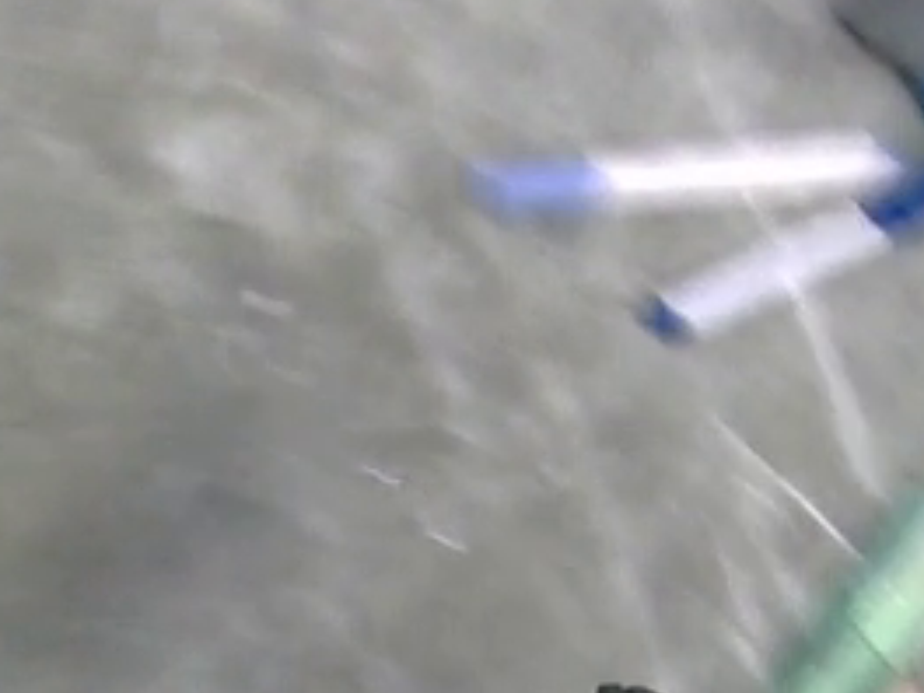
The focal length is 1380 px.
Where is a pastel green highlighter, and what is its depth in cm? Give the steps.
Pixel: (908, 593)
Opposite edges: (830, 602), (914, 660)
Size in the image = sqrt((914 - 830)^2 + (660 - 602)^2) = 102 px
Real size ≈ 2.5 cm
Distance from the camera = focal length * real size / size in the image = 1380 * 2.5 / 102 = 33.8 cm
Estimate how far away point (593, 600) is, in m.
0.346
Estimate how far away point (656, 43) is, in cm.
35.8
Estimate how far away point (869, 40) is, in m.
0.369
